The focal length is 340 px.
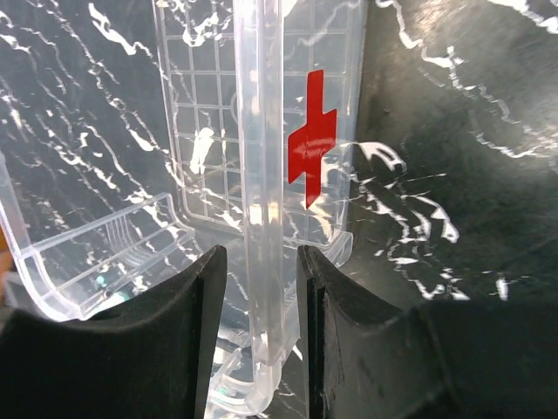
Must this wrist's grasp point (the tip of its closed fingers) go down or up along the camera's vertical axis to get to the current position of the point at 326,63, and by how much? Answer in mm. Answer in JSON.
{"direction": "up", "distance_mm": 96}

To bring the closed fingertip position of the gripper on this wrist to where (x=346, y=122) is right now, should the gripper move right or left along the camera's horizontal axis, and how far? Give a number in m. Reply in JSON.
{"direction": "right", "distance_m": 0.047}

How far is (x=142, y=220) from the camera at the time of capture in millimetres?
323

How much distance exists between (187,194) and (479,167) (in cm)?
20.8

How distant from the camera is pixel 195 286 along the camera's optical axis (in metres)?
0.096

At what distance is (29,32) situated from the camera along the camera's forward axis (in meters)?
0.299

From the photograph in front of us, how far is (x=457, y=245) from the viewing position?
197 mm

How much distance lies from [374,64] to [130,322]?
0.568 feet

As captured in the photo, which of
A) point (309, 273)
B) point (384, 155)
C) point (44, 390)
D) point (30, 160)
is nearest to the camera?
point (44, 390)

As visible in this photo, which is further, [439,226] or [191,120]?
[191,120]

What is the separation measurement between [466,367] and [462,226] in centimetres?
18.4

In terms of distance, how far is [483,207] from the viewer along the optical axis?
18.3 centimetres

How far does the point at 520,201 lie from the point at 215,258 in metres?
0.157

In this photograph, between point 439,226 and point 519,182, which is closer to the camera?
point 519,182

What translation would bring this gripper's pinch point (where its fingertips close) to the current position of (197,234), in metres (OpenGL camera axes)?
(-0.062, -0.002, -0.145)

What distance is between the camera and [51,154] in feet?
1.156

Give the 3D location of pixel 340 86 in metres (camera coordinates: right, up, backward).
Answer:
(0.033, 0.069, -0.187)

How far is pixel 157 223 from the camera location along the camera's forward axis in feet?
1.032

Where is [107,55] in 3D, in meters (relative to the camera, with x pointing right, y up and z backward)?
(-0.135, 0.123, -0.266)

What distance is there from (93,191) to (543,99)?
36.1cm

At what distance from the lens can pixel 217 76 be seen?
0.748 feet

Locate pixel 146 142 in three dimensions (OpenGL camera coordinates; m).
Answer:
(-0.109, 0.058, -0.282)

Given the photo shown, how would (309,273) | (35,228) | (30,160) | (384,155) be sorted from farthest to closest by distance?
(35,228) → (30,160) → (384,155) → (309,273)

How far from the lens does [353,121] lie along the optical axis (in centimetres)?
19.8

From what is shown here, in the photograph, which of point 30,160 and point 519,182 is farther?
point 30,160

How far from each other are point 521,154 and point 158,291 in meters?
0.176

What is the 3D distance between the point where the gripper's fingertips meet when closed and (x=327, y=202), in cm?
8.5
